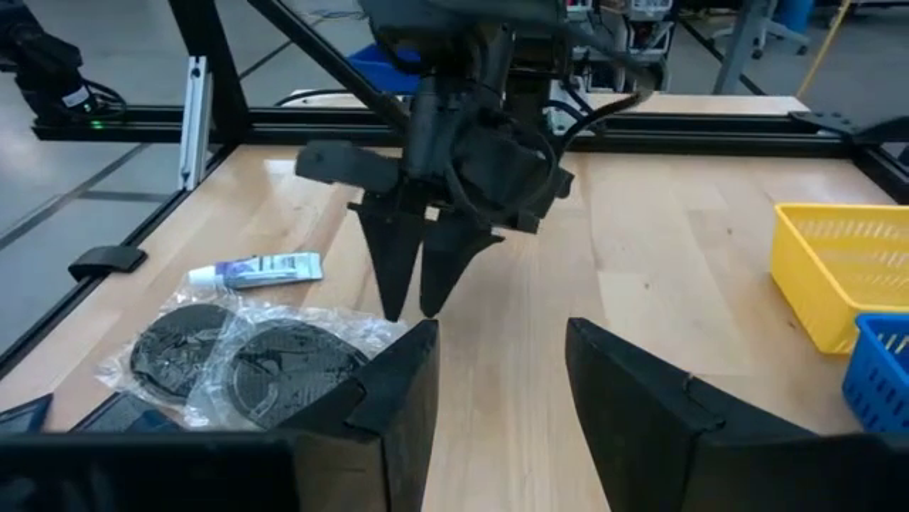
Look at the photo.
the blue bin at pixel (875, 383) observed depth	25.0 centimeters
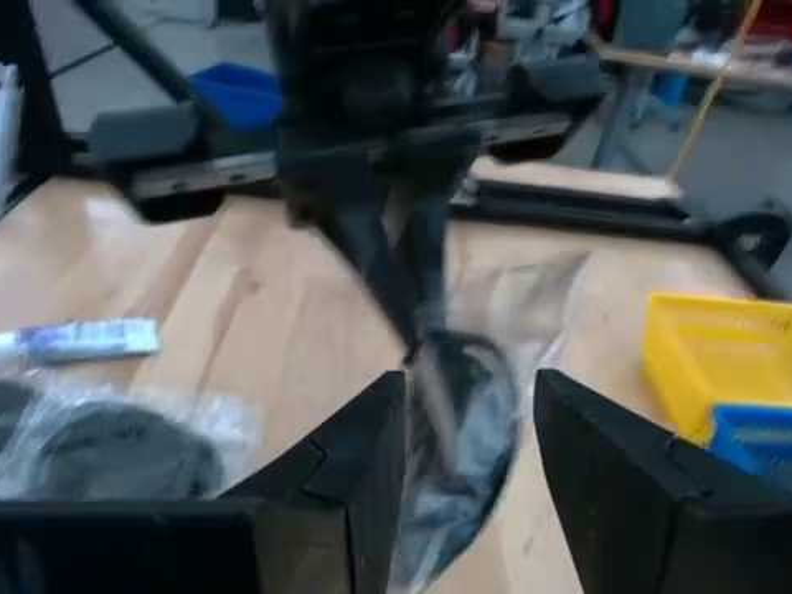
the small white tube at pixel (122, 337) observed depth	36.5 centimeters
